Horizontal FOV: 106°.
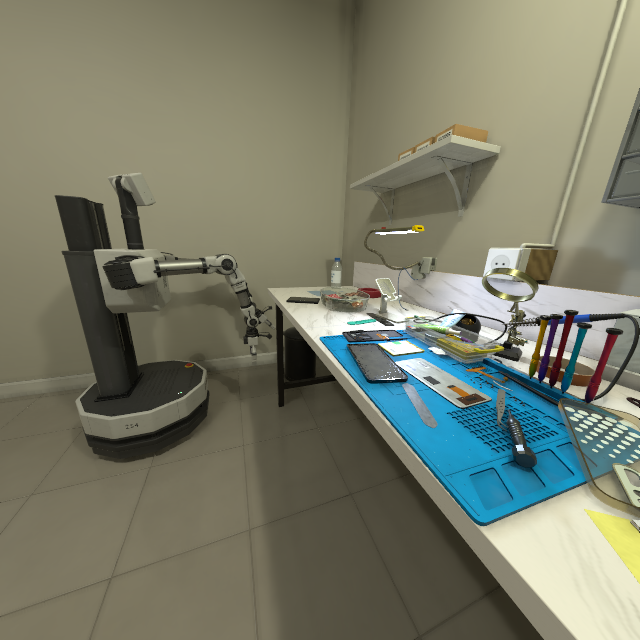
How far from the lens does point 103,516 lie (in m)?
0.89

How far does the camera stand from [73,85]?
1.26 metres

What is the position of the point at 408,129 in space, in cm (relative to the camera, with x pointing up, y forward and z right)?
(96.2, 121.5, 44.7)

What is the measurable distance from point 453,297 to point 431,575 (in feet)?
2.94

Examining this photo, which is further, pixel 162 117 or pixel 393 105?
pixel 162 117

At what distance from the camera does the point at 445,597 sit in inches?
27.87

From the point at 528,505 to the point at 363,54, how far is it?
228.2 cm

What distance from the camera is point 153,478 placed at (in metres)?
1.04

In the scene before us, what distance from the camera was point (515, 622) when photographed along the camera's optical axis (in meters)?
0.66

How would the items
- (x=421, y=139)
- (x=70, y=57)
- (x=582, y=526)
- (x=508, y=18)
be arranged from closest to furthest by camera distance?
(x=582, y=526) < (x=508, y=18) < (x=421, y=139) < (x=70, y=57)

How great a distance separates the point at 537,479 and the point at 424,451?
0.357 feet

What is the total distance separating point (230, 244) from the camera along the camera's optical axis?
1.73 meters

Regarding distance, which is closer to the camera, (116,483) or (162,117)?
(116,483)

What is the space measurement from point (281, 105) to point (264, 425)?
2033 millimetres

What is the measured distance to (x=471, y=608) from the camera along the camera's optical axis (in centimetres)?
68.8

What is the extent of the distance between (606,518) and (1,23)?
252.9 cm

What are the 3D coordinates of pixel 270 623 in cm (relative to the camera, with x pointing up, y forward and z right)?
(-81.8, 64.9, -13.3)

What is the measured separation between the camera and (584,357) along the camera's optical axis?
553mm

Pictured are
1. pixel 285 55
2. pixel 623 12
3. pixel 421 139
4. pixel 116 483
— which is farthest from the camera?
pixel 285 55

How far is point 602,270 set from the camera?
2.021 ft

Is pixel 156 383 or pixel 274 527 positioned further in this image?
pixel 156 383

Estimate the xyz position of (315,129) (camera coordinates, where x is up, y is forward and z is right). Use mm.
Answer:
(1348, 1704, -32)

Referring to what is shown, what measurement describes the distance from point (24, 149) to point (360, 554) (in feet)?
7.97
